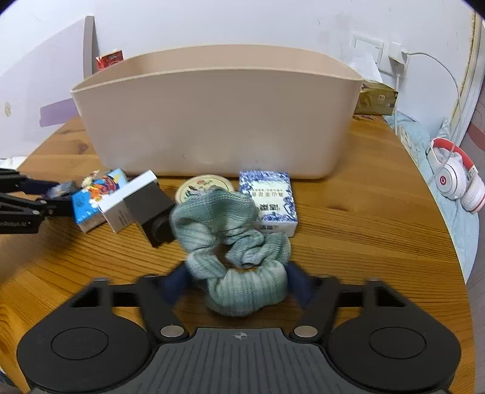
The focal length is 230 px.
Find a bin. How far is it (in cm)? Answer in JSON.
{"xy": [212, 121], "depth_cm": 17.1}
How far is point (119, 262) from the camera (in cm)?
16.6
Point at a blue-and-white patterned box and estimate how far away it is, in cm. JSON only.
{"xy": [268, 197], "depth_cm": 18.4}
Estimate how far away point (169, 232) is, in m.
0.172
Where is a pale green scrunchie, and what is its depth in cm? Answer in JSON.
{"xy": [200, 227], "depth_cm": 12.8}
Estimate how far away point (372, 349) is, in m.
0.044
